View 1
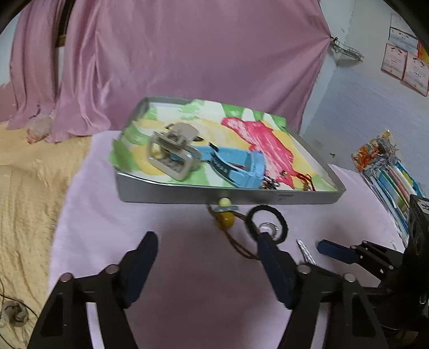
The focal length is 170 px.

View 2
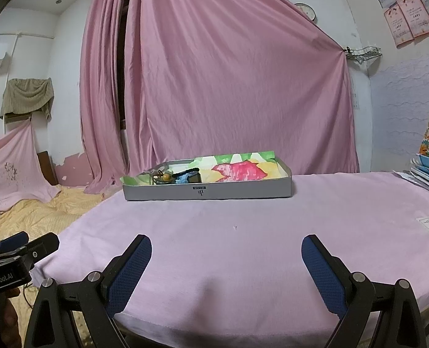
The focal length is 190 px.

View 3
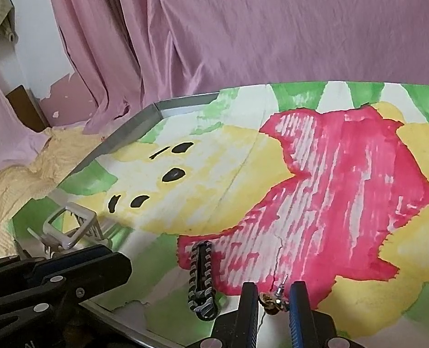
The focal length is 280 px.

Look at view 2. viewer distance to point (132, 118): 1.160 metres
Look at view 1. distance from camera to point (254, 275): 0.131 metres
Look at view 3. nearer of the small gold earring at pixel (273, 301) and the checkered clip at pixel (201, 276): the small gold earring
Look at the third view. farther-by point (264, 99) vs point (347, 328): 0.177 metres
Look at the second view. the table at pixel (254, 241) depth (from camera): 0.205 metres
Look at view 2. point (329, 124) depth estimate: 0.984 metres
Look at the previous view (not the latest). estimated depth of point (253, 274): 0.154 metres
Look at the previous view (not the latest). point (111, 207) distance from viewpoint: 0.338 metres
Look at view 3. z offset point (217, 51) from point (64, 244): 0.650 metres
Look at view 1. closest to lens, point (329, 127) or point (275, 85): point (275, 85)
